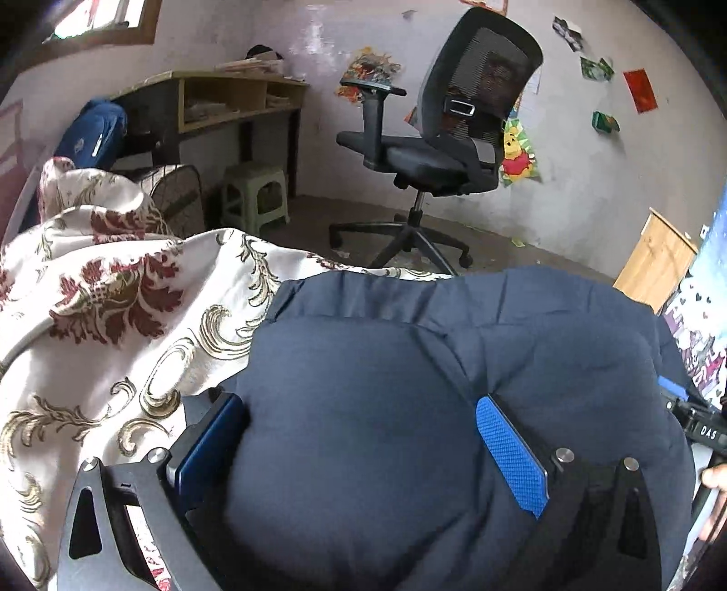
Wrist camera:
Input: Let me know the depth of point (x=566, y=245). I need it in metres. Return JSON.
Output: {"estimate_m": 1.579}
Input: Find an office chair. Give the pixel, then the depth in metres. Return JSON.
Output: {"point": [445, 150], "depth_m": 0.634}
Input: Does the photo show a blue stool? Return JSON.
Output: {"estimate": false}
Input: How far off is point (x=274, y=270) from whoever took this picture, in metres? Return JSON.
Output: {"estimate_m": 0.274}
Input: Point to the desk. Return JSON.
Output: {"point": [226, 100]}
